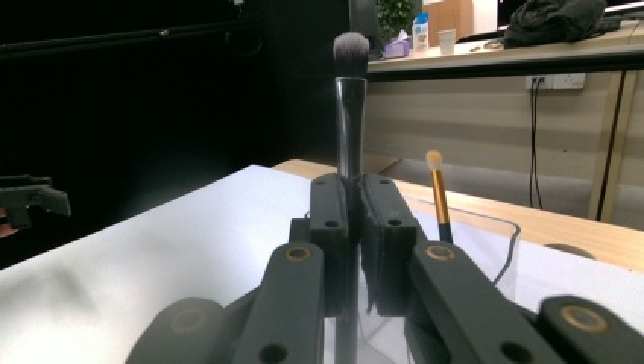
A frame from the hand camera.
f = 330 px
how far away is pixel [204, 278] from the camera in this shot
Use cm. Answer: approximately 35.9 cm
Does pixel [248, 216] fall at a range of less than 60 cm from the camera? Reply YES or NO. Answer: YES
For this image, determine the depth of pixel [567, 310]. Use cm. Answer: approximately 5.4 cm
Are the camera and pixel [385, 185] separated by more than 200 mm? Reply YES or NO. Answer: NO
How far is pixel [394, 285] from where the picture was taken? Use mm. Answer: approximately 77 mm
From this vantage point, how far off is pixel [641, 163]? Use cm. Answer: approximately 110.2 cm
